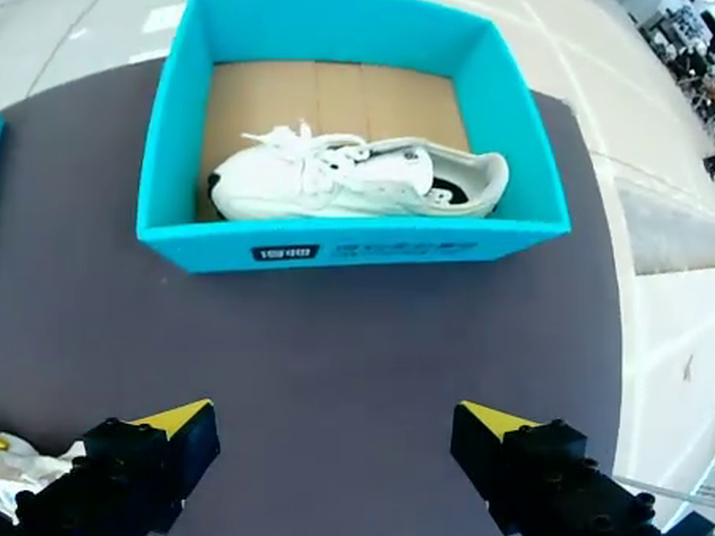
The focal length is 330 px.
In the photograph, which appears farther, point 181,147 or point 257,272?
point 257,272

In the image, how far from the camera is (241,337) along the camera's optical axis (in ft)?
1.069

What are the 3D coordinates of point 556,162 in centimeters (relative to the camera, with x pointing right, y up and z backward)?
(34.5, 18.7, -48.4)

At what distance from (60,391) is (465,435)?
43.1 cm

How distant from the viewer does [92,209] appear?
307 millimetres

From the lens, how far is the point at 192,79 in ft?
0.926

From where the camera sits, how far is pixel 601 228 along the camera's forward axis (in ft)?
1.597

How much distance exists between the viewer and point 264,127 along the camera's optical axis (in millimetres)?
370

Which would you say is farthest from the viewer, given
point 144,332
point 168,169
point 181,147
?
point 144,332

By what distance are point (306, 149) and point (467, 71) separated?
300mm

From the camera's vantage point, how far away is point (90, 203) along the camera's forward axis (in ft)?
1.009

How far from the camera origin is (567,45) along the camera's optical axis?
1916 millimetres

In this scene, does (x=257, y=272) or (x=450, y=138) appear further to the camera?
(x=450, y=138)

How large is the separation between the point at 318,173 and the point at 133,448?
256 millimetres

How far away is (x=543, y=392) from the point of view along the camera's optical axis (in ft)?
1.296

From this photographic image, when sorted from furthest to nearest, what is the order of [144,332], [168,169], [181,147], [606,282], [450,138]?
1. [606,282]
2. [450,138]
3. [144,332]
4. [181,147]
5. [168,169]

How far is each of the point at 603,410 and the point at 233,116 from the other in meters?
0.723

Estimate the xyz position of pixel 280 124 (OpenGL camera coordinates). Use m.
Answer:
(-0.091, 0.178, -0.375)

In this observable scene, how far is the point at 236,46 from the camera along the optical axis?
13.64 inches

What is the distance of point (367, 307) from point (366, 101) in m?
0.269

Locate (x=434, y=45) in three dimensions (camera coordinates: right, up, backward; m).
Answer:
(0.110, 0.309, -0.378)

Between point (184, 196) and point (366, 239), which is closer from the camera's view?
point (366, 239)

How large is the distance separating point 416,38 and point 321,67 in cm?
13.7
